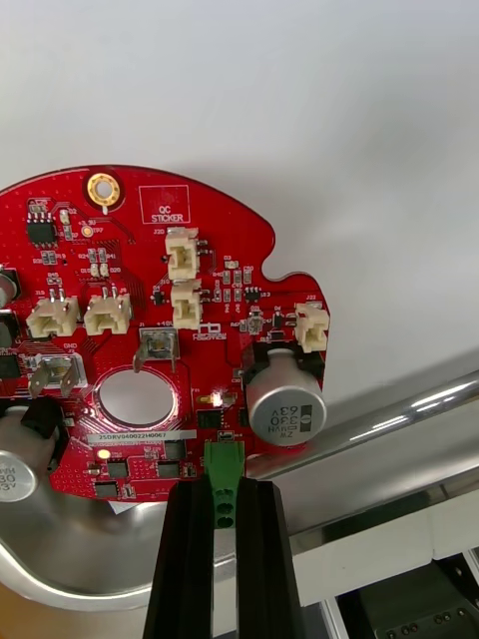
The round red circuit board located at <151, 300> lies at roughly 10 cm from the camera.
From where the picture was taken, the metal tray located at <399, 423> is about 15 cm away.
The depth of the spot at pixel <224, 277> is 10 cm.
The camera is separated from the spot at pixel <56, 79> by 10 cm.
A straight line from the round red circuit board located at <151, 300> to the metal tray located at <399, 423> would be 11 cm long.
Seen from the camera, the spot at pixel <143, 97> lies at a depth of 10 cm.
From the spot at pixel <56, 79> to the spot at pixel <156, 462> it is 11 cm.
